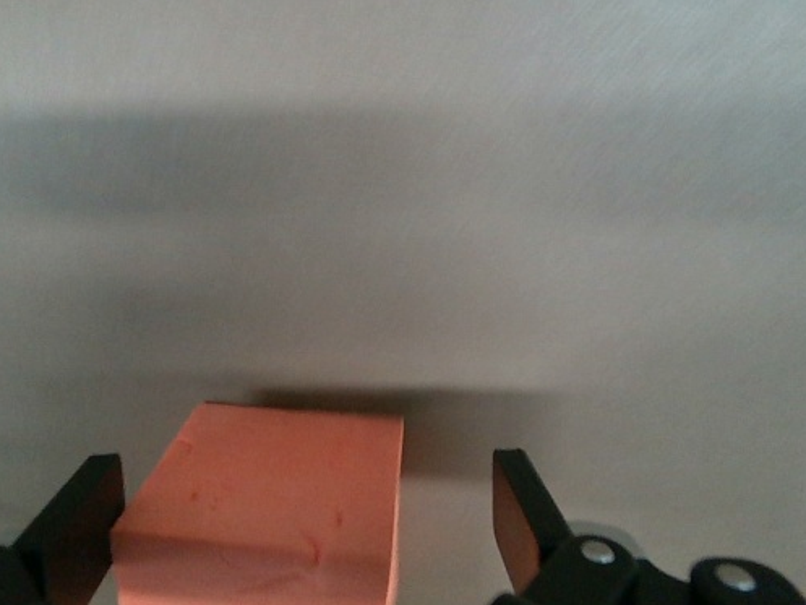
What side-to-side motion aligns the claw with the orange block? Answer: Left by 0.9 centimeters
